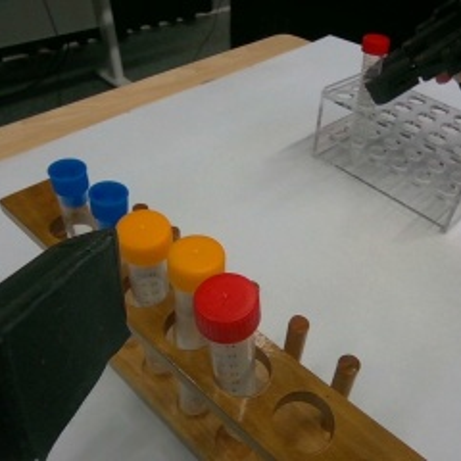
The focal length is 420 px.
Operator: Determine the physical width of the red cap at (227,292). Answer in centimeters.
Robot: 2.0 cm
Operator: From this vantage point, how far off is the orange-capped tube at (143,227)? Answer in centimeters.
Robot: 16.0 cm
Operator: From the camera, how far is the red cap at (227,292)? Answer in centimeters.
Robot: 13.4 cm
